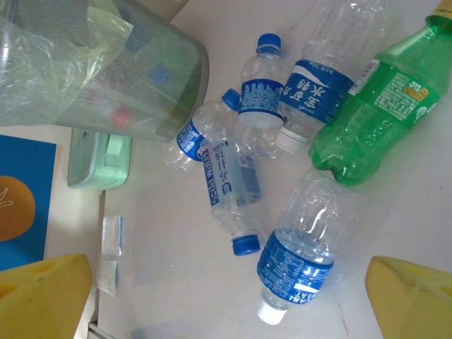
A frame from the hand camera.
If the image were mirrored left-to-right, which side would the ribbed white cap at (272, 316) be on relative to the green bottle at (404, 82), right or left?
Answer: right
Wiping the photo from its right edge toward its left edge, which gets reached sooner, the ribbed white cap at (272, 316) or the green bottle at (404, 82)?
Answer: the green bottle
